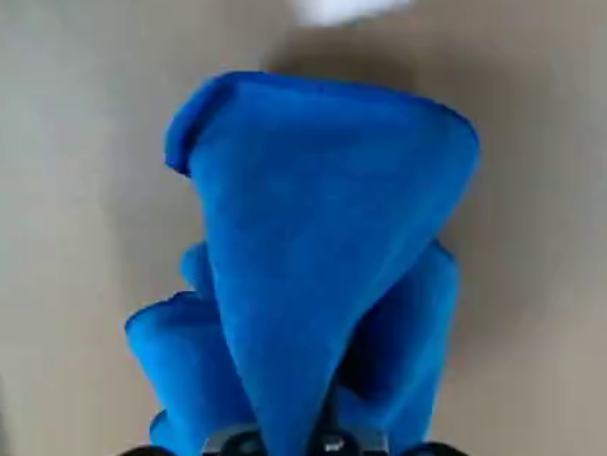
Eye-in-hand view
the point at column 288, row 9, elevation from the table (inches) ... 0.0
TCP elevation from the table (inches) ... 4.2
